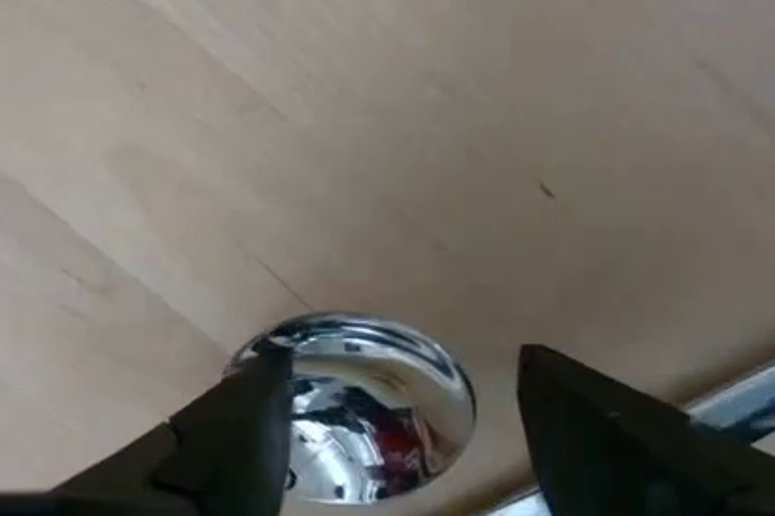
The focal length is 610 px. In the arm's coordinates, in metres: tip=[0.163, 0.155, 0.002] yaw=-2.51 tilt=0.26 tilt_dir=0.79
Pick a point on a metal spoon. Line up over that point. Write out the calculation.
Metal spoon: pixel (358, 401)
Where the gripper would land: (406, 365)
Error right in the picture ≈ -0.009 m
Error up in the picture ≈ -0.009 m
Picture right, in the arm's axes = (cos(yaw), sin(yaw)) = (cos(-2.51), sin(-2.51)) = (-0.807, -0.590)
Picture up, in the arm's axes = (-sin(yaw), cos(yaw)) = (0.590, -0.807)
Move = error right × picture right + error up × picture up = -0.009 × (-0.807, -0.590) + (-0.009) × (0.590, -0.807) = (0.002, 0.013) m
Target = tip + move = (0.163, 0.155) + (0.002, 0.013) = (0.165, 0.168) m
Distance to move = √(0.002² + 0.013²) = 0.013 m
Lined up before the move (within 0.02 m)? 0.013 < 0.02, so yes
